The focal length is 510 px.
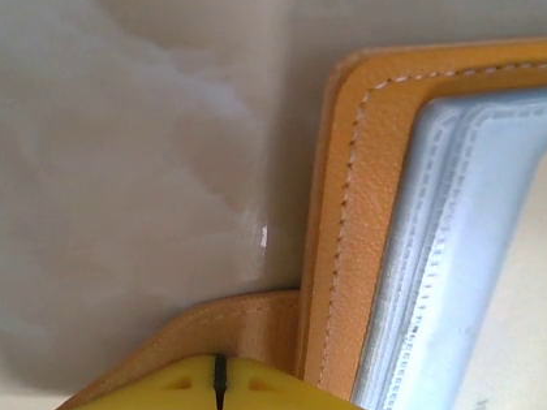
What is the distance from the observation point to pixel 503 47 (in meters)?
0.067

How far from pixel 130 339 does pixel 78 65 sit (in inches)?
1.86

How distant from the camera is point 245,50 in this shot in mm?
64

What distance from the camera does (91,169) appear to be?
6.6 centimetres

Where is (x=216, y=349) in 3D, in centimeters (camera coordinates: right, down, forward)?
(-1.0, 2.5, 8.7)

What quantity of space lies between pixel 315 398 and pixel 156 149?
0.042 meters

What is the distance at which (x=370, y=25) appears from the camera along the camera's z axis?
6.8 cm

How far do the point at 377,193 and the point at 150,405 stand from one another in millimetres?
43

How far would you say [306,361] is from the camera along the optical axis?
0.278 feet

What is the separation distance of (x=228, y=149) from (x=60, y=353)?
4.5 centimetres

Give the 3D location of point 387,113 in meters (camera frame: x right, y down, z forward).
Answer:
(0.014, -0.011, 0.065)

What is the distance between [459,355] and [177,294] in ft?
0.164

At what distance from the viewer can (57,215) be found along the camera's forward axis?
6.8 centimetres

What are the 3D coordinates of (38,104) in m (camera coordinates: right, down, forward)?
(-0.029, -0.012, 0.059)

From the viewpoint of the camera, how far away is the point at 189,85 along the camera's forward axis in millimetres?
64

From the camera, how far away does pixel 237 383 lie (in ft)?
0.260

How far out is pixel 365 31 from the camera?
68 mm

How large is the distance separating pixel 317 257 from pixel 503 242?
0.029 meters
